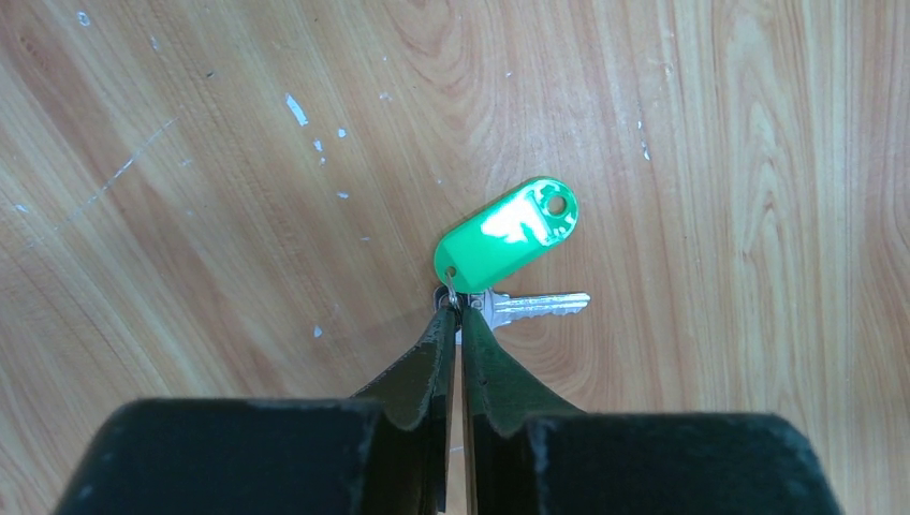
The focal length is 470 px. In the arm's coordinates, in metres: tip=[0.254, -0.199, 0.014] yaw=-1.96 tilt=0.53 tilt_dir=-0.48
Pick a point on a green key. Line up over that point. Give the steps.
Green key: at (526, 224)
Going straight down, the gripper lands at: (457, 306)
Error right in the picture ≈ 0.020 m
Error up in the picture ≈ 0.030 m
Picture right, in the arm's axes = (cos(yaw), sin(yaw)) = (cos(-1.96), sin(-1.96)) = (-0.379, -0.925)
Picture up, in the arm's axes = (-sin(yaw), cos(yaw)) = (0.925, -0.379)
Move = error right * picture right + error up * picture up = 0.020 * (-0.379, -0.925) + 0.030 * (0.925, -0.379) = (0.020, -0.030) m
Target = tip + move = (0.254, -0.199) + (0.020, -0.030) = (0.274, -0.229) m
Length of the move = sqrt(0.020^2 + (-0.030)^2) = 0.036 m
Lined up already (within 0.02 m)? 0.036 >= 0.02, so no
